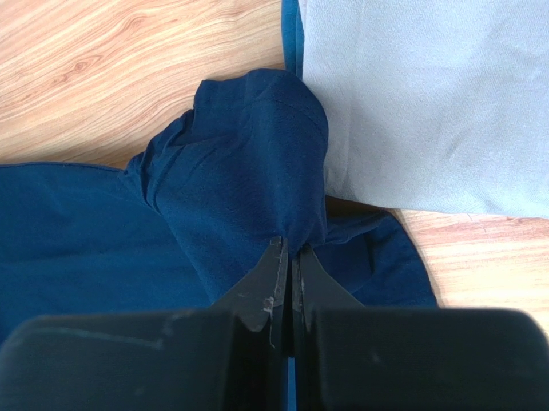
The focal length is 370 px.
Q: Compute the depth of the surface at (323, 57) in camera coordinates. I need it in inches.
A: about 6.8 in
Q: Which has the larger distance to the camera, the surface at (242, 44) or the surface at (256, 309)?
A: the surface at (242, 44)
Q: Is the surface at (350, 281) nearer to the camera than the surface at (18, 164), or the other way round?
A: the surface at (350, 281)
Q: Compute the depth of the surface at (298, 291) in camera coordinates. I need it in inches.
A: about 3.6 in
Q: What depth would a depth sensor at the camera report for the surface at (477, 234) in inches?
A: about 9.0 in
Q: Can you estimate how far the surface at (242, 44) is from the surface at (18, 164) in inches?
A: about 9.4 in
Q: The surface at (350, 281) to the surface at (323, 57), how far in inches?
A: about 5.5 in
